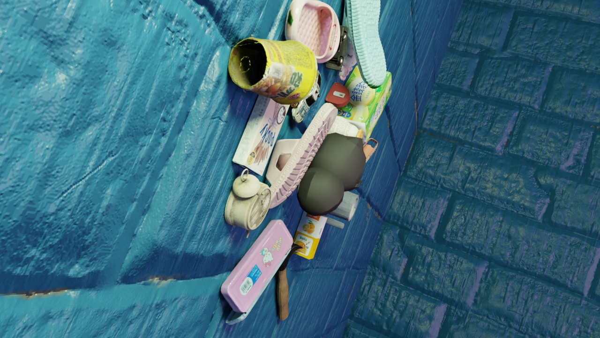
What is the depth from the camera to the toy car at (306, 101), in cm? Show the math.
Edges: (321, 78), (293, 119)
True size across the view ≈ 10.0 cm
Size in pixels = sqrt((321 - 293)^2 + (119 - 78)^2) = 50 px
Focal length ≈ 430 px
Distance from the camera = focal length * true size / size in pixels = 430 * 10.0 / 50 = 86.0 cm
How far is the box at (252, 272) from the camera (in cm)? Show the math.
Edges: (287, 229), (226, 322)
True size across the view ≈ 23.4 cm
Size in pixels = sqrt((287 - 226)^2 + (322 - 229)^2) = 111 px
Distance from the camera = focal length * true size / size in pixels = 430 * 23.4 / 111 = 90.6 cm
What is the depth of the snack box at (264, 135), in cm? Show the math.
Edges: (273, 100), (246, 168)
True size across the view ≈ 12.4 cm
Size in pixels = sqrt((273 - 246)^2 + (168 - 100)^2) = 73 px
Distance from the camera = focal length * true size / size in pixels = 430 * 12.4 / 73 = 73.0 cm
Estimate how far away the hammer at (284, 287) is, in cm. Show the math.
Edges: (294, 243), (279, 320)
True size across the view ≈ 20.7 cm
Size in pixels = sqrt((294 - 279)^2 + (320 - 243)^2) = 78 px
Distance from the camera = focal length * true size / size in pixels = 430 * 20.7 / 78 = 114.1 cm
